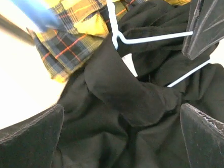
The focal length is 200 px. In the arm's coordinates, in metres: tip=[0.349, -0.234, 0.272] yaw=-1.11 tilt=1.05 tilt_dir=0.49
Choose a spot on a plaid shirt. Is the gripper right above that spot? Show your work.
Plaid shirt: pixel (84, 4)
Spot straight below the gripper: (133, 115)
Offset right in the picture ≈ -0.082 m
Offset up in the picture ≈ 0.192 m
Picture right, in the arm's axes = (cos(yaw), sin(yaw)) = (cos(-1.11), sin(-1.11)) = (0.445, -0.896)
Picture up, in the arm's axes = (-sin(yaw), cos(yaw)) = (0.896, 0.445)
Move = offset right × picture right + offset up × picture up = -0.082 × (0.445, -0.896) + 0.192 × (0.896, 0.445) = (0.136, 0.159) m
New position = tip + move = (0.349, -0.234) + (0.136, 0.159) = (0.485, -0.075) m
Length of the move = √(0.136² + 0.159²) = 0.209 m
Lined up (within 0.02 m)? 0.209 ≥ 0.02, so no
